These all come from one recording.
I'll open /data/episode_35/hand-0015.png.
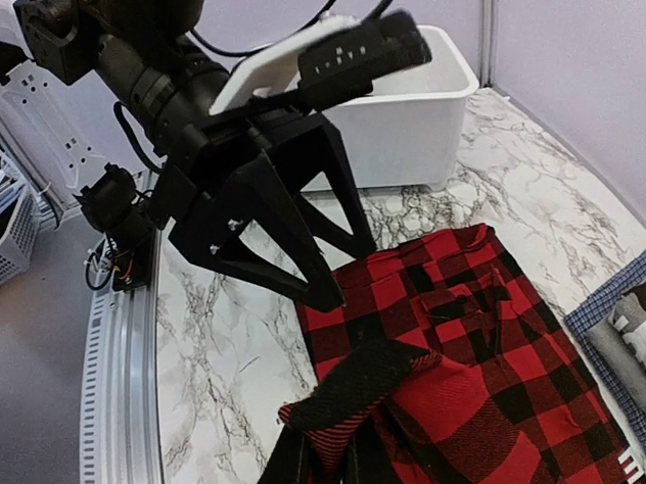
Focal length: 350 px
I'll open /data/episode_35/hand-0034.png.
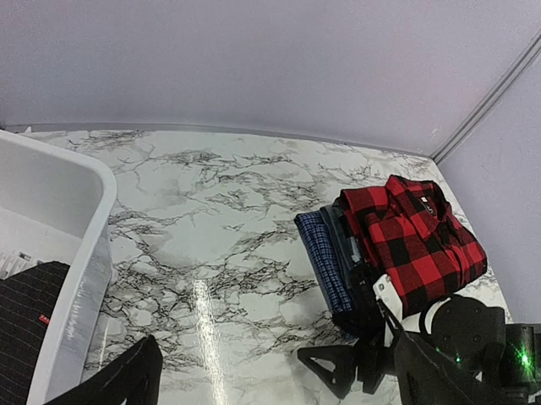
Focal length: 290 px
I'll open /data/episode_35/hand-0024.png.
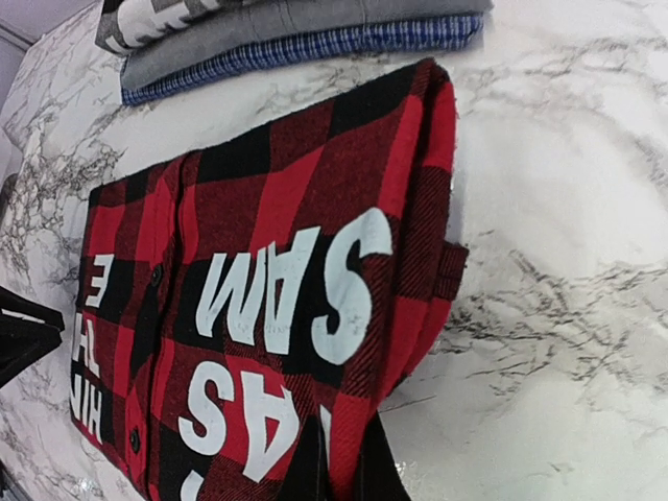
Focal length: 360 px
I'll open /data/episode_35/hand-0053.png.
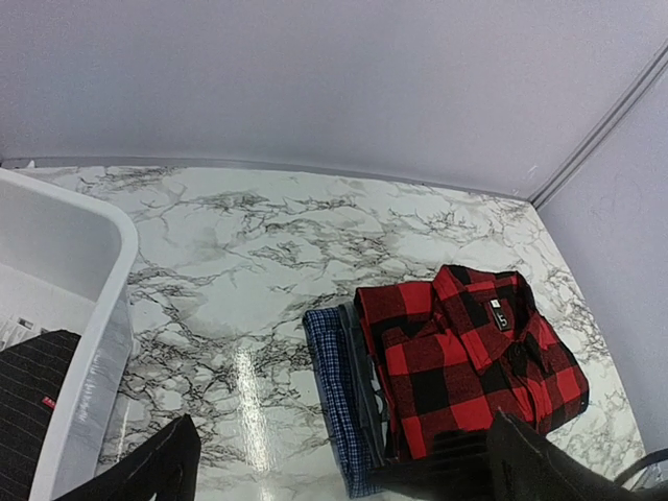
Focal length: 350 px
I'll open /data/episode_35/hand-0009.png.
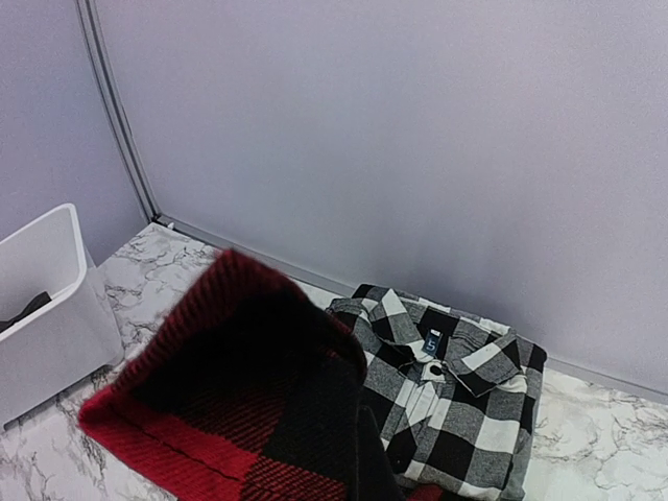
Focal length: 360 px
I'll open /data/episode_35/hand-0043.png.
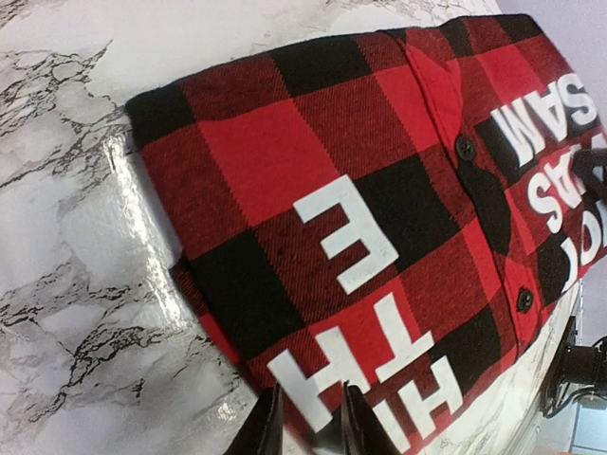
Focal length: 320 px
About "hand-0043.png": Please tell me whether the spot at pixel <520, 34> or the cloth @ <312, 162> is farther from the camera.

spot at pixel <520, 34>

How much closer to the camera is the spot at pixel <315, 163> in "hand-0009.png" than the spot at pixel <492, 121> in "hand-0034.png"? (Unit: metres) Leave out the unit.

0.19

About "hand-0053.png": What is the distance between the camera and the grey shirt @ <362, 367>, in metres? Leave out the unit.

0.35

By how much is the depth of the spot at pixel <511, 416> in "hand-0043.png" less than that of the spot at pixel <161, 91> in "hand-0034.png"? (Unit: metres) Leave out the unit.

0.19

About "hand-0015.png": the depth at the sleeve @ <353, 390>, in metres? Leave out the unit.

0.07

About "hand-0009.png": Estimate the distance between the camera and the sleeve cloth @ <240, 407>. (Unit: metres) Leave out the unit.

0.08

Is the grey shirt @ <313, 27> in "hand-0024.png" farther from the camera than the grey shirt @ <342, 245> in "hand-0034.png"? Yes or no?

no

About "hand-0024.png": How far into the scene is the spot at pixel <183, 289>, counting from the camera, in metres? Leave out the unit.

0.15

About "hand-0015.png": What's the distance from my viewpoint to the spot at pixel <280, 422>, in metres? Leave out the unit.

0.32

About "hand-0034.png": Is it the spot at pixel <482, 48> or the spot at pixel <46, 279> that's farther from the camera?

spot at pixel <482, 48>

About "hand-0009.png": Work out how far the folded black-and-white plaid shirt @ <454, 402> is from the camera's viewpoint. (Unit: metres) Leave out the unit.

0.30

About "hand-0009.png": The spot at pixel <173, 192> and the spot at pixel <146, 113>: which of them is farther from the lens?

spot at pixel <173, 192>

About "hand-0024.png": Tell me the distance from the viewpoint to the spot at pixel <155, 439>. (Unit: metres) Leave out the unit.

0.14

